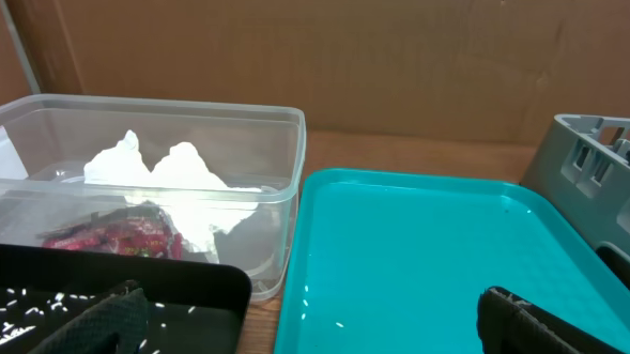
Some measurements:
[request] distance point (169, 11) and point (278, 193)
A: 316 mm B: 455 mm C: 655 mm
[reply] B
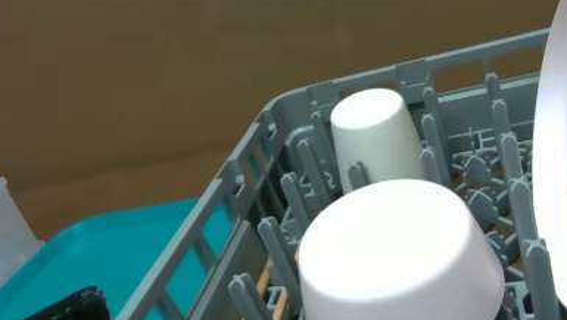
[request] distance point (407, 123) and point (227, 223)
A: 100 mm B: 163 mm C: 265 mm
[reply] B
